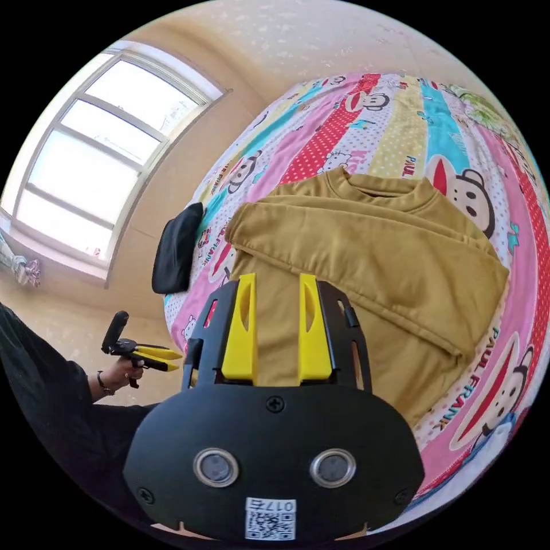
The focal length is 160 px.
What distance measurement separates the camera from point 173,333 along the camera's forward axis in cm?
61.5

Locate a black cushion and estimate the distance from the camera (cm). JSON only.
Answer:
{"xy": [177, 258], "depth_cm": 67.0}

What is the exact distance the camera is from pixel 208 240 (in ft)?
2.135

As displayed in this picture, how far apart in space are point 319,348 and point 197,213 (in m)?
0.853

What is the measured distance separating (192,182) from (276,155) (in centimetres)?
123.4

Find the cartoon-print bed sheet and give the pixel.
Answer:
[458, 143]

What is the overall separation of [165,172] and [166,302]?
4.337ft

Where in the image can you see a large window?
(97, 154)

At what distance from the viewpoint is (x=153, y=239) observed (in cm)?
135.1

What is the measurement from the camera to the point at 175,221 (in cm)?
77.6

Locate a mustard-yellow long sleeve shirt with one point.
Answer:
[366,258]

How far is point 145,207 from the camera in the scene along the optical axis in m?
1.178

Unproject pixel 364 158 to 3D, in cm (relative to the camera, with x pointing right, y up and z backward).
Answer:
(25.0, 33.8, -32.4)

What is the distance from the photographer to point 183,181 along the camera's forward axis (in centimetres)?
127.4

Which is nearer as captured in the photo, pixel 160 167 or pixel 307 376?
pixel 307 376

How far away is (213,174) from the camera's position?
2.825 ft

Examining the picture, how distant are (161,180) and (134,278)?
3.437 ft

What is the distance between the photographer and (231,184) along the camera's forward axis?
0.694 metres

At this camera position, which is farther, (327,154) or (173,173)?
(173,173)

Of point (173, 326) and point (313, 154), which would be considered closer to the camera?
point (313, 154)

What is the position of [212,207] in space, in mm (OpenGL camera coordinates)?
(-310, 370, -726)
